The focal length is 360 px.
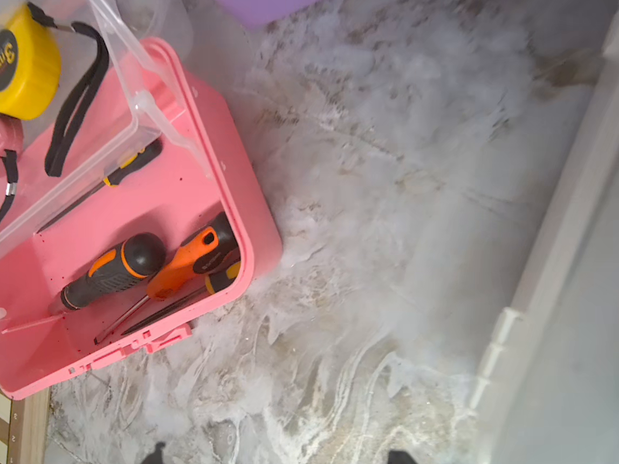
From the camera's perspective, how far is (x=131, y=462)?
32.7cm

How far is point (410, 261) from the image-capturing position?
24.5 cm

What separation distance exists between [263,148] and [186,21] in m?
0.116

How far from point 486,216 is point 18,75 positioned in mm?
292

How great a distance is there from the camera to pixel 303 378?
27.0 cm

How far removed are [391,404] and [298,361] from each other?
0.072m

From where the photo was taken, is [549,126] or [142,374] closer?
[549,126]

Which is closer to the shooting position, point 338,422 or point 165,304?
point 338,422

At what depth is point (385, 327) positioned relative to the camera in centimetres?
25.1

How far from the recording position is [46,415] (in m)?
0.356

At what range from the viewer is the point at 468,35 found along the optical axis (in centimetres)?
23.4

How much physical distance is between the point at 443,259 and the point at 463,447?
11.7 centimetres

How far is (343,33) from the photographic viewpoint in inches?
10.07

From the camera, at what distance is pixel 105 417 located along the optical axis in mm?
336

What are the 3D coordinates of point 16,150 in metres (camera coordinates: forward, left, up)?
(0.238, 0.201, 0.052)

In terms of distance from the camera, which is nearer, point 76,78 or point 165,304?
point 76,78

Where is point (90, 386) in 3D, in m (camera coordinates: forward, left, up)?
(0.342, 0.225, -0.148)

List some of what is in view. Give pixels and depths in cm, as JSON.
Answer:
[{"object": "yellow tape", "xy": [16, 64], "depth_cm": 21.0}]
